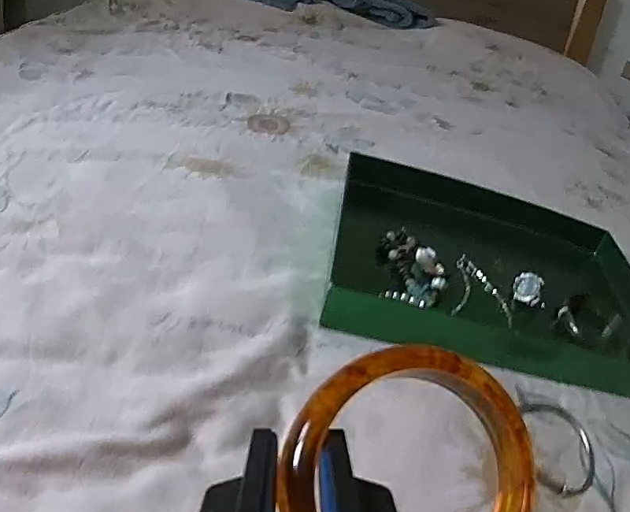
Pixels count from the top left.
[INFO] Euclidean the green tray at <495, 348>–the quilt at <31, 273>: 31.5 centimeters
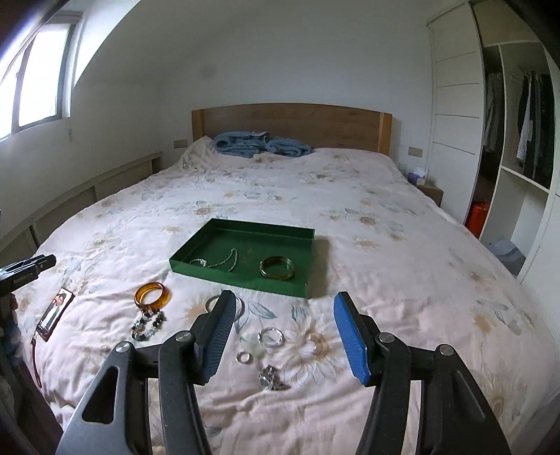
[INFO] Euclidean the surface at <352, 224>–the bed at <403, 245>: 17.3 centimeters
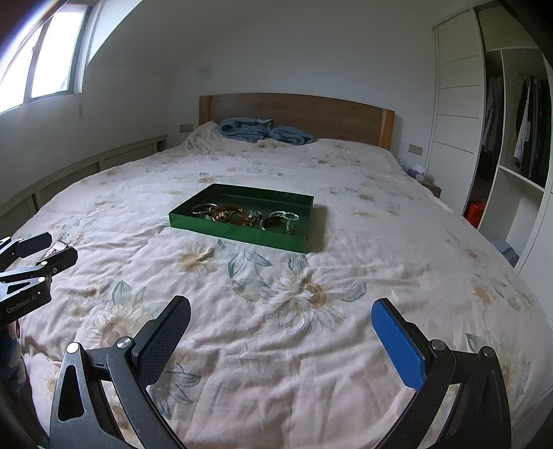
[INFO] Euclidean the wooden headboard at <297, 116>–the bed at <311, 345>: 190.0 centimeters
